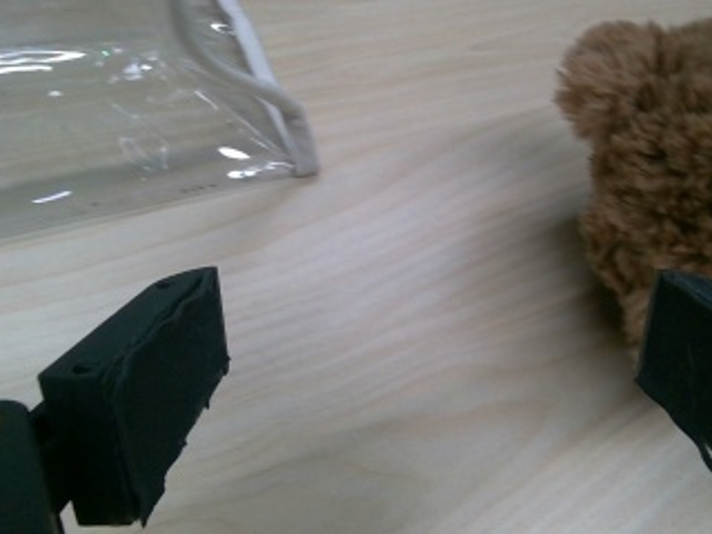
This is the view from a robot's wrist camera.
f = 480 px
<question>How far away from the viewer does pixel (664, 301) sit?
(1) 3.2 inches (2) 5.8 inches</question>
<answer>(1) 3.2 inches</answer>
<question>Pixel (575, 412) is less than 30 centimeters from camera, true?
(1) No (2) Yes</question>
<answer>(2) Yes</answer>
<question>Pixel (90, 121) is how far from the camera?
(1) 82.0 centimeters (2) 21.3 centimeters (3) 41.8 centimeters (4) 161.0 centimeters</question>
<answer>(2) 21.3 centimeters</answer>
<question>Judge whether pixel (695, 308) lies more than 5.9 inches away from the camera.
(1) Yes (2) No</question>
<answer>(2) No</answer>
